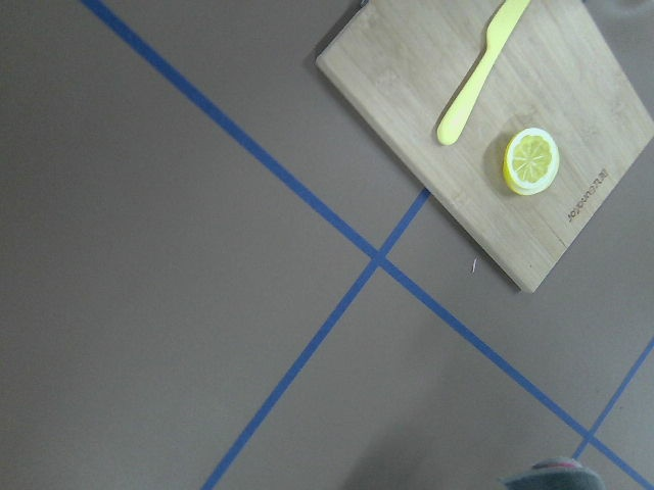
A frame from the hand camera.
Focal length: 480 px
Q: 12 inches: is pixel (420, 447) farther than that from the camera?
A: yes
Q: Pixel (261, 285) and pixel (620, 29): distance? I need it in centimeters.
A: 47
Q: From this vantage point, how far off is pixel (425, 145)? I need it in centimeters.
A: 44
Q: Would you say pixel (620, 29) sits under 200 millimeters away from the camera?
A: no
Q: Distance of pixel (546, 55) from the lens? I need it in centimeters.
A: 46
